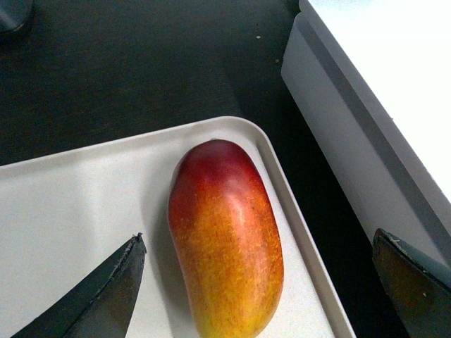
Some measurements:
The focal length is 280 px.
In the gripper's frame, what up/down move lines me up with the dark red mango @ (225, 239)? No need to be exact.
Down 1 in
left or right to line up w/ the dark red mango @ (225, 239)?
Left
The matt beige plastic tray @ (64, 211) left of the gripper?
Yes
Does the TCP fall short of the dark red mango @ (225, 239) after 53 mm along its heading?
No
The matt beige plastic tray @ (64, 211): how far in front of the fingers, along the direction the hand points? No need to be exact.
3 in
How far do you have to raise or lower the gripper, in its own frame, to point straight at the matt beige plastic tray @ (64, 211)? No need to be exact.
Down 2 in
